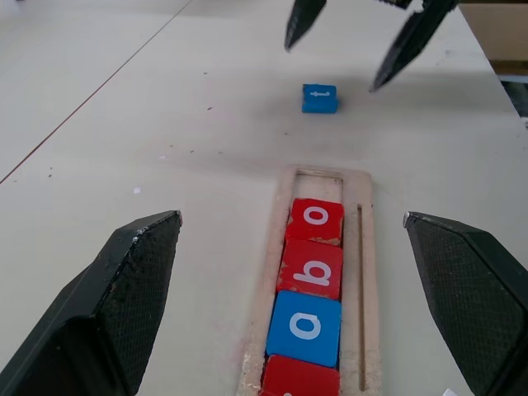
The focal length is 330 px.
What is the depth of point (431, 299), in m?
0.087
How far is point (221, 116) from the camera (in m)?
0.267
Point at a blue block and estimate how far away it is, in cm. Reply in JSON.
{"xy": [305, 326], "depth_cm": 15.0}
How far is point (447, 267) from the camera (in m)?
0.080
